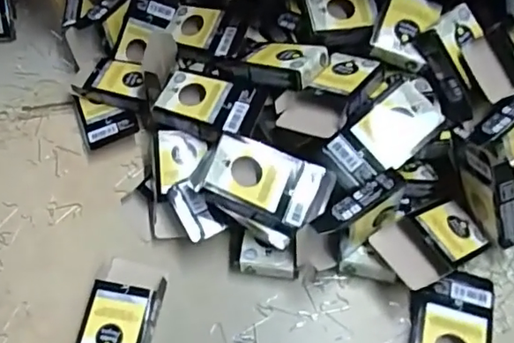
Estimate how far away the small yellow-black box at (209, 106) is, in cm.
51.1
